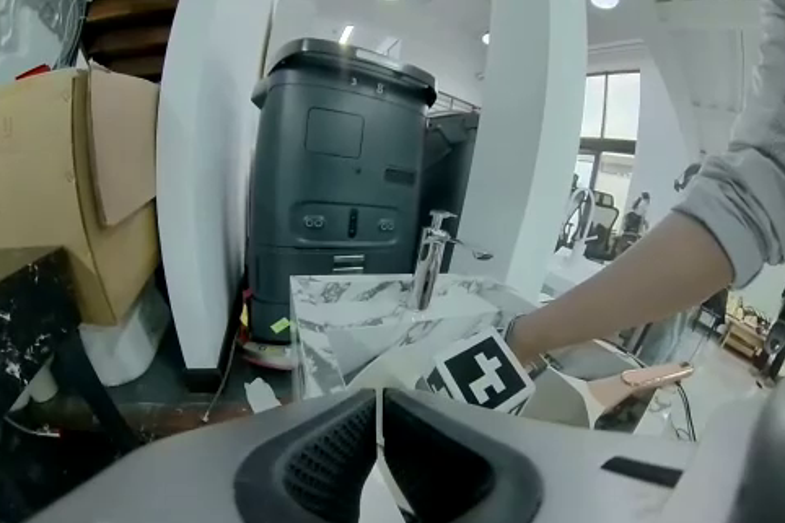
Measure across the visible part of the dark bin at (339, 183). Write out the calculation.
Physical span: about 55.9 cm
Opposite edges: (249, 193), (420, 199)
Apparent span = sqrt((420 - 249)^2 + (199 - 193)^2) = 171 px
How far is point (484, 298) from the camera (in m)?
0.552
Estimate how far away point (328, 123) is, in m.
0.625
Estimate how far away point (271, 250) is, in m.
0.704
